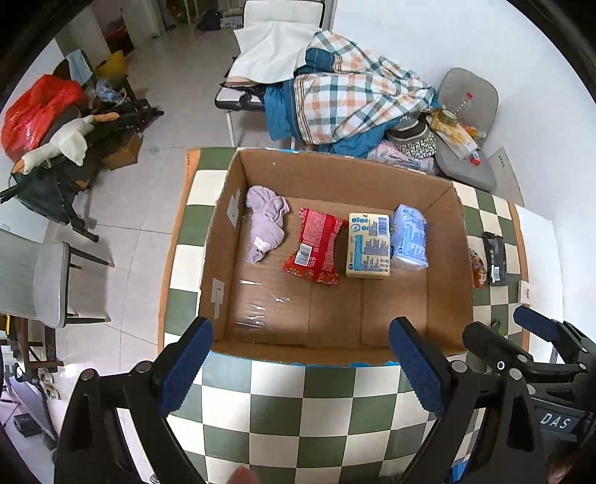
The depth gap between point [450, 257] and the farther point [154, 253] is 750 mm.
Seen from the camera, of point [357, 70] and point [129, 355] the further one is point [129, 355].
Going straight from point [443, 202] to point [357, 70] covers 772 mm.
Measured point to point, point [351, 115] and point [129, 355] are 1547 mm apart.
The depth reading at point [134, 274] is 1000 mm.
